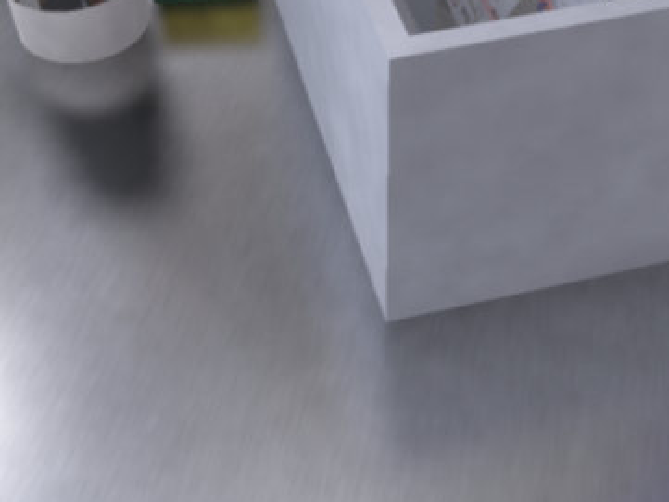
<question>Depth check: is the surface at x=112, y=365 in front of the surface at x=288, y=69 from the camera's point of view?</question>
<answer>Yes</answer>
<question>Which is closest to the camera between the surface at x=119, y=254 and the surface at x=388, y=175?</question>
<answer>The surface at x=388, y=175</answer>
<question>Could you tell me how far apart the surface at x=419, y=145 and the surface at x=377, y=271 really are?</question>
<answer>10.3 centimetres</answer>
<question>Tell me how far into the scene the surface at x=642, y=158 sits, measured from the camera.</question>
<answer>48.5 centimetres</answer>
<question>What's nearer the camera in this picture, the surface at x=377, y=271 or the surface at x=419, y=145?</question>
<answer>The surface at x=419, y=145</answer>
<question>What's the as-the-crow-flies distance from the surface at x=112, y=365 to the surface at x=642, y=158?</question>
<answer>27.4 centimetres</answer>
<question>What's the spatial distance between the surface at x=388, y=175 and the surface at x=119, y=254?</question>
<answer>18.5 centimetres</answer>
